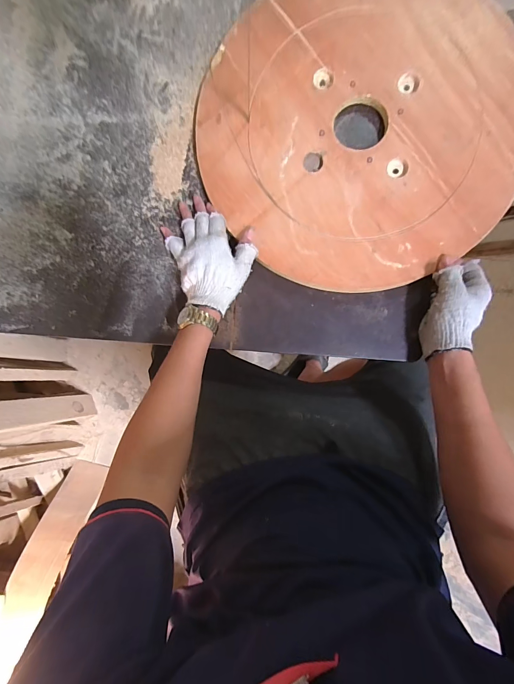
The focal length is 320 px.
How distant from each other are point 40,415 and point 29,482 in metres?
0.330

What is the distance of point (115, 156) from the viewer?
0.551m

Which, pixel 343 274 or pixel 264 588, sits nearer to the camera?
pixel 264 588

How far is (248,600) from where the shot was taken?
0.298m

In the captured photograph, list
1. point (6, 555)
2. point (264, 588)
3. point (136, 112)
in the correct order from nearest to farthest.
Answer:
1. point (264, 588)
2. point (136, 112)
3. point (6, 555)

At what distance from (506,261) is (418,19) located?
39.10 inches

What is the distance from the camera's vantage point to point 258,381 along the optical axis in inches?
22.19

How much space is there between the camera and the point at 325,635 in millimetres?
229

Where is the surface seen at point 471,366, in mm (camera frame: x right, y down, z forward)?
(277, 40, 459)

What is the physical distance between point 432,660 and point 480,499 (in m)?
0.231

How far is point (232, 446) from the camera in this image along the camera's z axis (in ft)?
1.566

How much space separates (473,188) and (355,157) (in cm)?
17.5

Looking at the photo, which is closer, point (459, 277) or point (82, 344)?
point (459, 277)

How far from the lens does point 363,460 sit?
0.462 meters

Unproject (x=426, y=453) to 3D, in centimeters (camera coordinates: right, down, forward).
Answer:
(24.8, 17.3, 49.4)

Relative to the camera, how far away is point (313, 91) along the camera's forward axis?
1.833ft

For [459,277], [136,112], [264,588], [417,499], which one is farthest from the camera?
[136,112]

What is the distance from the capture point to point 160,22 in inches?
22.66

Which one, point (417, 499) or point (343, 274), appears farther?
point (343, 274)

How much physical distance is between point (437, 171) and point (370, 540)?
1.720ft

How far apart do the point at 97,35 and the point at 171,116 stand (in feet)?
0.575

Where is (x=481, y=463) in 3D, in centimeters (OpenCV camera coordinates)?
(27.0, 15.5, 40.9)

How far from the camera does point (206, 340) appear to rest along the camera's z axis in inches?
18.15
